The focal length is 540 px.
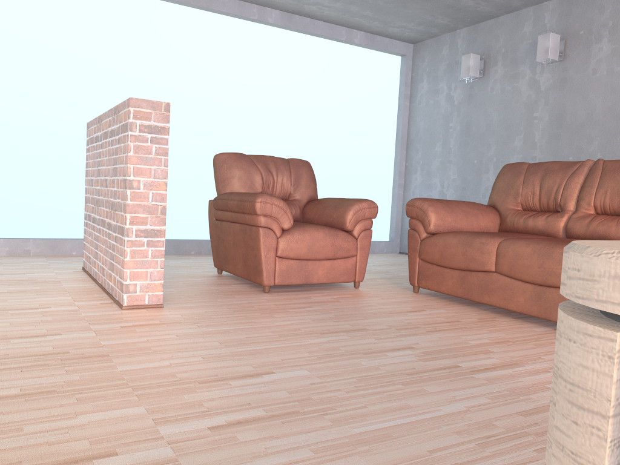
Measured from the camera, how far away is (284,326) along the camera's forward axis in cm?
255

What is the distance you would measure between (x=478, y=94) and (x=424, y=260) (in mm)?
2636

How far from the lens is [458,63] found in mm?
5697

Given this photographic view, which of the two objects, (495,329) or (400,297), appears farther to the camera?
(400,297)

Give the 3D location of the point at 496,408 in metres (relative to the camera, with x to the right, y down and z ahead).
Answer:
(0.58, 0.54, 1.66)

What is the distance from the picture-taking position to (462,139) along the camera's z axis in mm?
5628

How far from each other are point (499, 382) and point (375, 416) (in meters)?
0.60

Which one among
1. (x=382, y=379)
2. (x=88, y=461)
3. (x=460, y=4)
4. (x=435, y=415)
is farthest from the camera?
(x=460, y=4)

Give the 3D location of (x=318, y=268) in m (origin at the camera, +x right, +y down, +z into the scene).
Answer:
(0.06, 0.24, 3.53)

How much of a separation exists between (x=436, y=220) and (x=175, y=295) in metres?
1.72

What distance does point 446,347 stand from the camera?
7.64ft

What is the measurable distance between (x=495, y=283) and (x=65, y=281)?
2.62 meters

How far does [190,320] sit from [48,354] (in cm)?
72

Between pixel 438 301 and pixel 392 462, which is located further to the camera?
pixel 438 301

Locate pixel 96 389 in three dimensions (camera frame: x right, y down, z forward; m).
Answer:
(-0.65, 0.48, 1.63)

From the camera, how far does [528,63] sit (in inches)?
195

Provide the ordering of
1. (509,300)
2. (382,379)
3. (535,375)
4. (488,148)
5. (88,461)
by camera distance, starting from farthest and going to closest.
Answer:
(488,148) > (509,300) > (535,375) > (382,379) > (88,461)

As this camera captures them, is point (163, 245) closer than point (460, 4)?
Yes

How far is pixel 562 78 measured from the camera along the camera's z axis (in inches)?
183

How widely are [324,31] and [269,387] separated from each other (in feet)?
15.6

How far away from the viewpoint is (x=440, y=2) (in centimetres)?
494

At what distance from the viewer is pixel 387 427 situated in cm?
148

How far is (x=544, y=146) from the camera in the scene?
4.79 m
